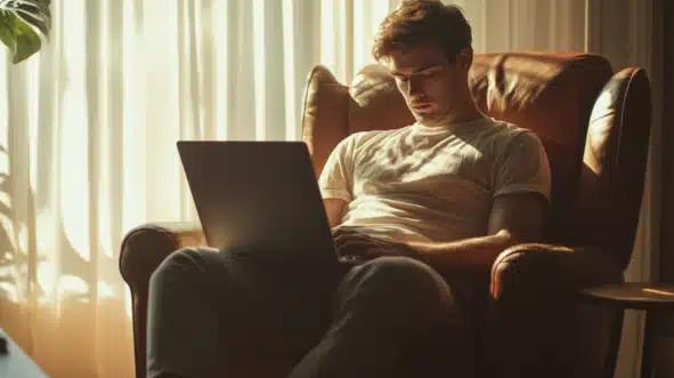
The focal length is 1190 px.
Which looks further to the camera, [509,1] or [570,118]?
[509,1]

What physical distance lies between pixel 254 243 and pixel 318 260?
0.46 feet

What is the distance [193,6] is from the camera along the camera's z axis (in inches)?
135

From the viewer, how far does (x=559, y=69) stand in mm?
2809

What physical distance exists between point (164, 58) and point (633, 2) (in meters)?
1.45

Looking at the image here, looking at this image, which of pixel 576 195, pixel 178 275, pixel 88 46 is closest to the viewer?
pixel 178 275

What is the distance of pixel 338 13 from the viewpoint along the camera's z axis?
3.58m

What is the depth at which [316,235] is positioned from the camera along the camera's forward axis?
7.10 feet

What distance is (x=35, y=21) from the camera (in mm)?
2965

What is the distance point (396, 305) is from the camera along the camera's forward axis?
2.02 meters

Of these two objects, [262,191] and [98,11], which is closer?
[262,191]

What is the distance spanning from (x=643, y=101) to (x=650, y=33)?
114 cm

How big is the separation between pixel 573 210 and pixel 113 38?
145cm

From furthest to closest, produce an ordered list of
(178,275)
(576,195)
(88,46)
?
(88,46) → (576,195) → (178,275)

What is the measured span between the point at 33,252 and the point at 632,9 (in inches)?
76.4

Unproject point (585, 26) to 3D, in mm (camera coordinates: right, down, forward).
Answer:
(772, -503, 3677)

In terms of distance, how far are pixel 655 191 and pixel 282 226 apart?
1826mm

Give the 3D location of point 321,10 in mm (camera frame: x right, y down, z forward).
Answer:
(-48, -534, 3550)

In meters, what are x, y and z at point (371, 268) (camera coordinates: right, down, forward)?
(0.06, 0.14, 2.10)

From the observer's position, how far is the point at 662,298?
2.34 m

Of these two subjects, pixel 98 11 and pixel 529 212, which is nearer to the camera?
pixel 529 212

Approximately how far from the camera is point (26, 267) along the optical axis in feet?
10.9

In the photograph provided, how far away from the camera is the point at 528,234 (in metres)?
2.41
